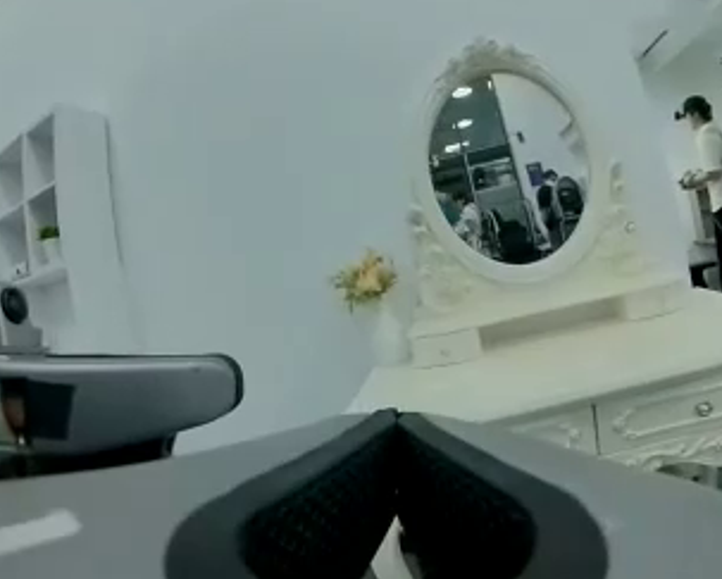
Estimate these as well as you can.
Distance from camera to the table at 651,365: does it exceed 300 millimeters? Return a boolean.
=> true
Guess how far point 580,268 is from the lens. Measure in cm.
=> roughly 86.3 centimeters
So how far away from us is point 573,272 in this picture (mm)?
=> roughly 871 millimeters
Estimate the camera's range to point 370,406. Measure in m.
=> roughly 0.749 meters
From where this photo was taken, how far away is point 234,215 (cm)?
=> roughly 116.6 centimeters
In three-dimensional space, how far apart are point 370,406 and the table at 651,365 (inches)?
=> roughly 21.7 inches
